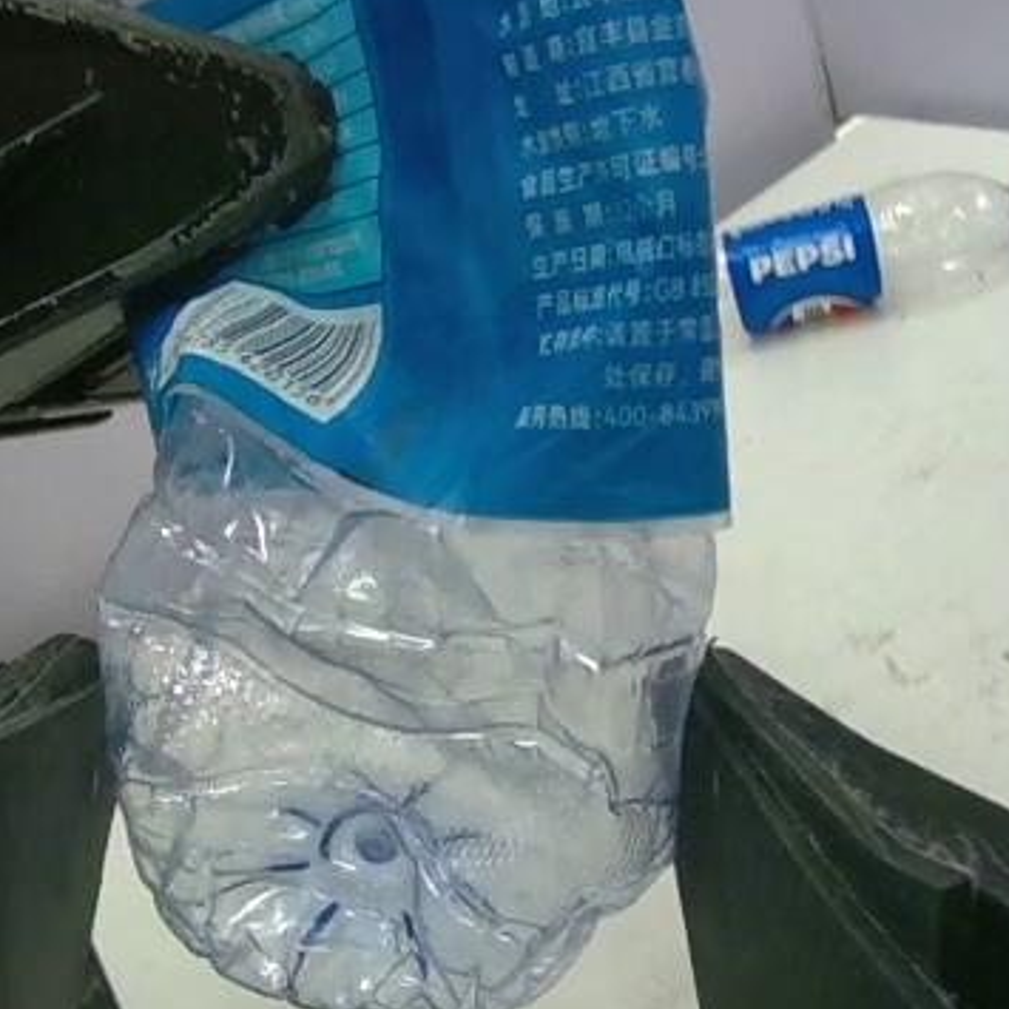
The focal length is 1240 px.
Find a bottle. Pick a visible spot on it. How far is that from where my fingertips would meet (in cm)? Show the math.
Where the fingertips would meet: at (389, 670), depth ≈ 14.9 cm
Bottle: at (905, 243), depth ≈ 64.5 cm
Ahead = object depth − fingertip depth = 64.5 − 14.9 = 49.6 cm
Right of the fingertips ≈ 26.0 cm
Down from the fingertips ≈ -16.3 cm
Distance = √(ahead² + right² + down²) = √(49.6² + 26.0² + (-16.3)²) = 58.3 cm
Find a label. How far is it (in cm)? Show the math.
Pixel: (802, 271)
Opposite edges: (791, 217), (820, 315)
Size in the image = √((820 − 791)² + (315 − 217)²) = 102 px
True size ≈ 5.5 cm
Depth = focal length × true size / size in the image = 1240 × 5.5 / 102 = 66.9 cm
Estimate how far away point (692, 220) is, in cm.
10.4
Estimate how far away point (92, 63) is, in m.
0.149
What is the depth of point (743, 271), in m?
0.664
